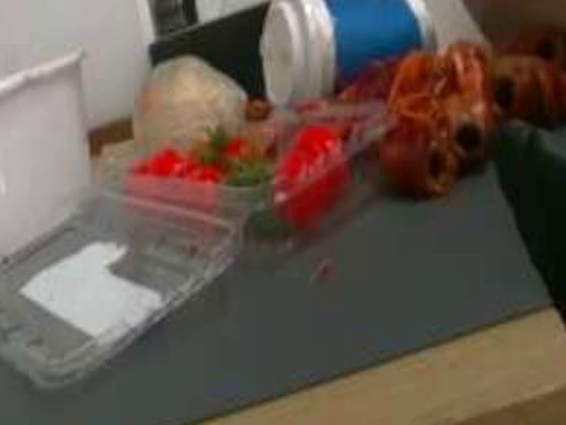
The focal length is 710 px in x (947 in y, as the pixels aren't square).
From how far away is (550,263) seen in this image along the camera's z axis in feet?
0.387

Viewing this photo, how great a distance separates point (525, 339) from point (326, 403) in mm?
63

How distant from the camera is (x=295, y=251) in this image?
0.357 meters

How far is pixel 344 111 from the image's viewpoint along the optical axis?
41.4 centimetres

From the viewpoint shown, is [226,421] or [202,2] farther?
[202,2]

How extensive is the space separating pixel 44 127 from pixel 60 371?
0.240 meters

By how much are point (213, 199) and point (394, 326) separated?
120 millimetres

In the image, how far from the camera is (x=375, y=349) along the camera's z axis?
0.259m

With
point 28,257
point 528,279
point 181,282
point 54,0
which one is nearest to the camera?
point 528,279

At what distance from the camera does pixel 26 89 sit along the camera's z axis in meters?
0.469

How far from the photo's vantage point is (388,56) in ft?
1.906

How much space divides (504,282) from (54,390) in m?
0.174

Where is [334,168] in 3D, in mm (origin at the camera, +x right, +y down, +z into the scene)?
(24, -16, 358)

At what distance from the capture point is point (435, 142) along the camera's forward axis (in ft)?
1.220

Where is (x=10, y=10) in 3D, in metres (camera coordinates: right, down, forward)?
(-0.310, -0.172, 0.776)

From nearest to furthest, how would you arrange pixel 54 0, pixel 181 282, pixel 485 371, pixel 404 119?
pixel 485 371 < pixel 181 282 < pixel 404 119 < pixel 54 0

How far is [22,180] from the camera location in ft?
1.573

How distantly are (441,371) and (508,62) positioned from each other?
20.1cm

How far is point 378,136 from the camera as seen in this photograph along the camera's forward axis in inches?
14.83

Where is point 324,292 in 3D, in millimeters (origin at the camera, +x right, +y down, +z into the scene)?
(16, 24, 309)

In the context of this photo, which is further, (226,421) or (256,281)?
(256,281)

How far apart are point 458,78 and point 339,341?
220mm

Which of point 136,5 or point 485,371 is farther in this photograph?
point 136,5
